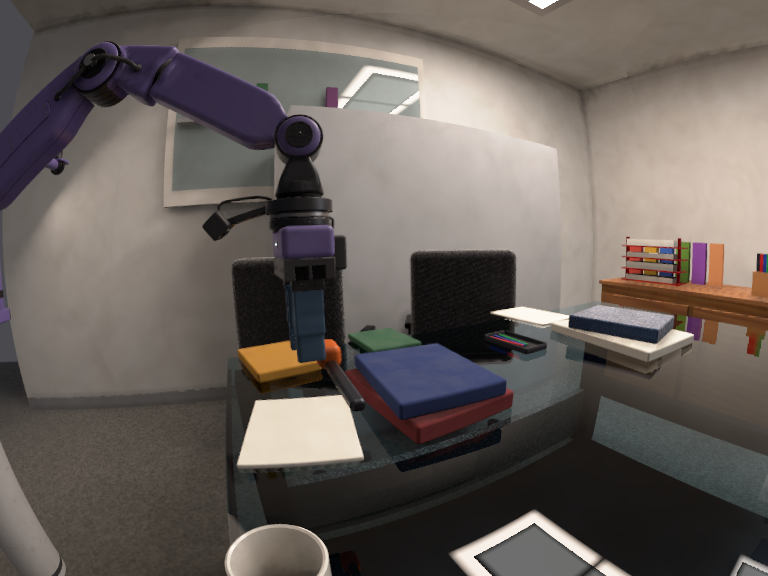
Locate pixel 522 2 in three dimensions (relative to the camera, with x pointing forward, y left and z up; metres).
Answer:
(1.883, -1.051, 2.166)

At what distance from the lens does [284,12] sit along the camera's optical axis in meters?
2.06

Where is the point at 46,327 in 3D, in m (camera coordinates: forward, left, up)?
(1.643, 2.388, -0.279)

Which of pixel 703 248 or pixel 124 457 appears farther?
pixel 703 248

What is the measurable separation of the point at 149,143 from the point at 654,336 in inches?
109.76

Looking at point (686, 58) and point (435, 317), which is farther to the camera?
point (686, 58)

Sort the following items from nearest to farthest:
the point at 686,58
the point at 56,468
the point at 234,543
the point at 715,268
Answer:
the point at 234,543, the point at 56,468, the point at 715,268, the point at 686,58

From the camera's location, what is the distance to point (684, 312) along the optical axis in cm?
145.0

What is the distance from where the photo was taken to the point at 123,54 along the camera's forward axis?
9.80 inches

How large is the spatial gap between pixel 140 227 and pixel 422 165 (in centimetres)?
183.8

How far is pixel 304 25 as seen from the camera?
214.7cm

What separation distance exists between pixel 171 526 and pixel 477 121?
352.4 centimetres

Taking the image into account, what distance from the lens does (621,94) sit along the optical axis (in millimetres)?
2935

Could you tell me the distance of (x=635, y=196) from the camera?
10.086 feet

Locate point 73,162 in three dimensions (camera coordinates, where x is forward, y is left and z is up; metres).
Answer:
(1.621, 2.134, 0.863)

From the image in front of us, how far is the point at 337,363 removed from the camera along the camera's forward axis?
13.99 inches

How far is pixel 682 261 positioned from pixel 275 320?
8.053 feet

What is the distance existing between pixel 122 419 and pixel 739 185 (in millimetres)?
5327

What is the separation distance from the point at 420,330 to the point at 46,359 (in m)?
2.62

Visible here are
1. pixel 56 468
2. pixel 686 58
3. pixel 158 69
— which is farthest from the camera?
pixel 686 58

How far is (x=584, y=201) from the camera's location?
3579mm

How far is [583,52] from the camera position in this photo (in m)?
2.53

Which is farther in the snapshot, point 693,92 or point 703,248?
point 693,92
